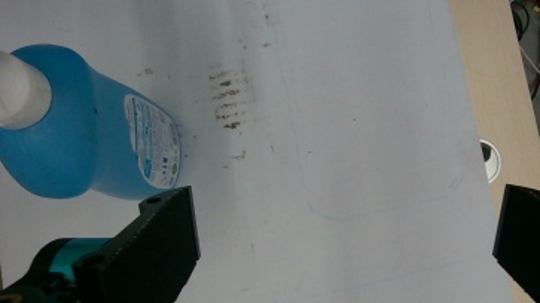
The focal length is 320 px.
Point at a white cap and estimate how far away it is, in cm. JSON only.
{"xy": [23, 85], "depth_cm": 14.3}
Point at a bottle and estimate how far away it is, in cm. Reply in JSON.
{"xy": [87, 137], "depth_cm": 17.3}
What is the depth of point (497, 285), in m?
0.348
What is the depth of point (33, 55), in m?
0.164
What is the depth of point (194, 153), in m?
0.333
